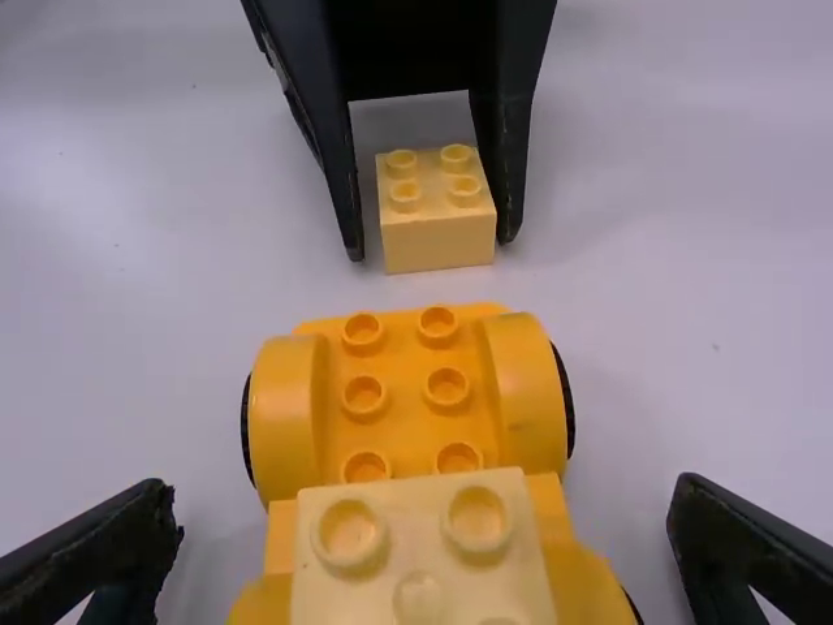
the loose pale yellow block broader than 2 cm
Yes.
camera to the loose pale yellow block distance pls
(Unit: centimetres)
14.6 cm.
